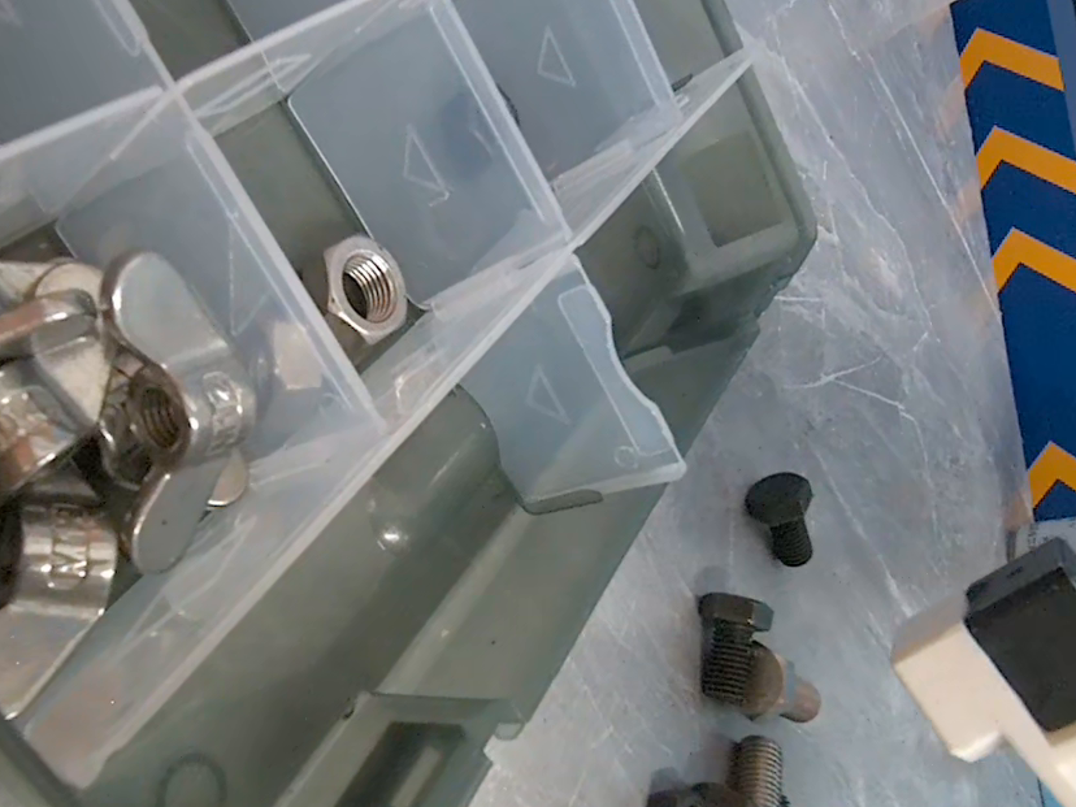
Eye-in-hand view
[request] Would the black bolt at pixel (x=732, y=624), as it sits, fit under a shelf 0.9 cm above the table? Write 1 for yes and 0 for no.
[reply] 0
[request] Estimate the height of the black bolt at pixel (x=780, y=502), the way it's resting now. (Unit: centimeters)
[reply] 1.8
